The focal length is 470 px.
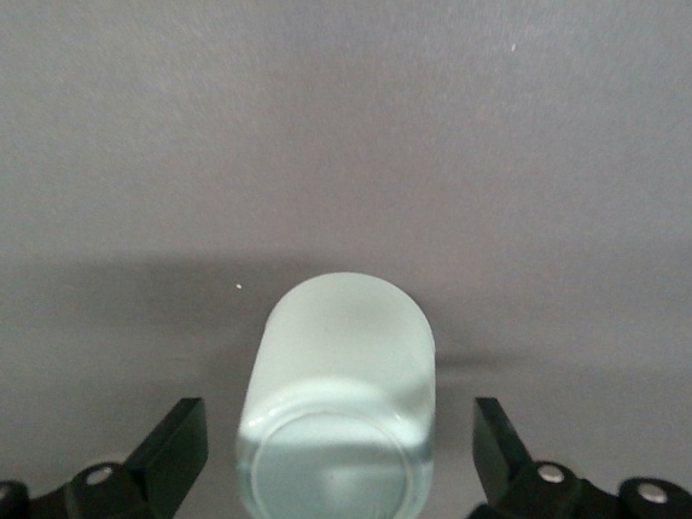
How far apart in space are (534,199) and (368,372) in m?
0.111

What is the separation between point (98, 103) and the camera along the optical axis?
193mm

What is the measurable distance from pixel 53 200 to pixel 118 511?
6.13 inches

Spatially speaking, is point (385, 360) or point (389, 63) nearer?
point (385, 360)

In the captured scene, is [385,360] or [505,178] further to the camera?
[505,178]

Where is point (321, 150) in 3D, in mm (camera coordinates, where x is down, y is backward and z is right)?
(-45, -193, -10)

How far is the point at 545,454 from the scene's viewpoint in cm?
21.6

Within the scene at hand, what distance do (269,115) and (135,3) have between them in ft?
0.222

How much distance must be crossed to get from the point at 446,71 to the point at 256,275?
116 mm

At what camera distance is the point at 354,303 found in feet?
0.584

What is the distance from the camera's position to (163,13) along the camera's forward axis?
18.5cm

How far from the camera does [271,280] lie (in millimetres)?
205

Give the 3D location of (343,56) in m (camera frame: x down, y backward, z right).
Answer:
(-0.081, -0.185, -0.001)

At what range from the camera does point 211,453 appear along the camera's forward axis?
224 mm

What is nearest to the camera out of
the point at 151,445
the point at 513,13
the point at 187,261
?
the point at 151,445

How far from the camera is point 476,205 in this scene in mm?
194

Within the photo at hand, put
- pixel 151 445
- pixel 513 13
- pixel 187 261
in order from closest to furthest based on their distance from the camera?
pixel 151 445
pixel 513 13
pixel 187 261

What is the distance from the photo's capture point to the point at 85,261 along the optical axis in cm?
20.7

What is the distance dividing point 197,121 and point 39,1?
7.6cm

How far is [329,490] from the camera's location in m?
0.128

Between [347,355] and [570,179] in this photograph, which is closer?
[347,355]

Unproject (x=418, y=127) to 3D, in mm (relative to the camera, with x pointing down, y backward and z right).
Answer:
(-54, -189, 30)

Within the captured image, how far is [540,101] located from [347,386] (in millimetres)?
139
